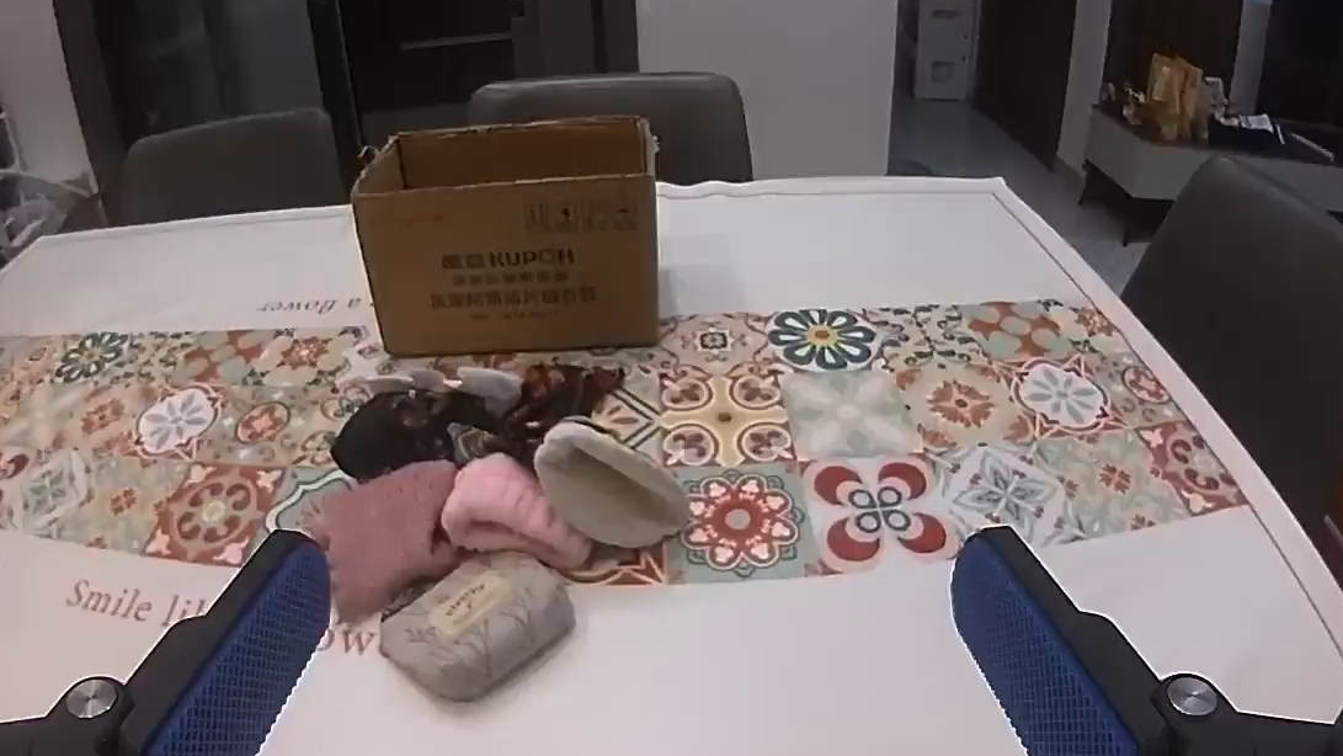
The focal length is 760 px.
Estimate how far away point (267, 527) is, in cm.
45.3
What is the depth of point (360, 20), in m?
3.349
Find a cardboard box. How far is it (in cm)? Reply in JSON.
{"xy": [504, 239], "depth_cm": 55.5}
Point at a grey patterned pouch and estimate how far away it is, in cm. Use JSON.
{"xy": [496, 612], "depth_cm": 36.9}
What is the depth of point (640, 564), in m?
0.427
